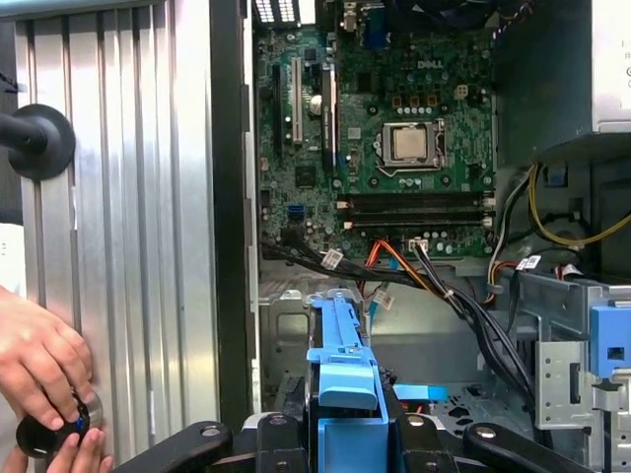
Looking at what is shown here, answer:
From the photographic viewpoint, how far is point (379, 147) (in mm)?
404

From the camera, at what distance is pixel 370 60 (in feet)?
1.33

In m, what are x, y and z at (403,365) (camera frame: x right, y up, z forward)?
(0.097, -0.136, 0.427)

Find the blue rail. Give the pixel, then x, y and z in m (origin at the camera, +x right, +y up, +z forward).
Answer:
(340, 380), at (0.008, -0.042, 0.118)

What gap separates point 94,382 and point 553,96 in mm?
537

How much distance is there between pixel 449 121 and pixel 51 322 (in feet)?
1.57

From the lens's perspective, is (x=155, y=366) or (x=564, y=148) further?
(x=155, y=366)

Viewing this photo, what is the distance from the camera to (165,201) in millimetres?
432

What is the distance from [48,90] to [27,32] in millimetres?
68

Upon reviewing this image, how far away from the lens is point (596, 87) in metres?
0.26

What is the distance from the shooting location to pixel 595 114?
26.2 centimetres

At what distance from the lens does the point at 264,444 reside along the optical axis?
0.10 meters

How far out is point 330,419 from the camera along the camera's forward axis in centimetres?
11.6

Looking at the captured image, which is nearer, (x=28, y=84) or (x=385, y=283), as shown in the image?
(x=385, y=283)

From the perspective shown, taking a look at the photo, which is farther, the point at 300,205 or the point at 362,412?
the point at 300,205

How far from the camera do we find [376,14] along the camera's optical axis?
1.224 ft

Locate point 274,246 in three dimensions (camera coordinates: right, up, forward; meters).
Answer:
(-0.040, -0.006, 0.379)

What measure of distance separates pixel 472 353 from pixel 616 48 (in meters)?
0.30
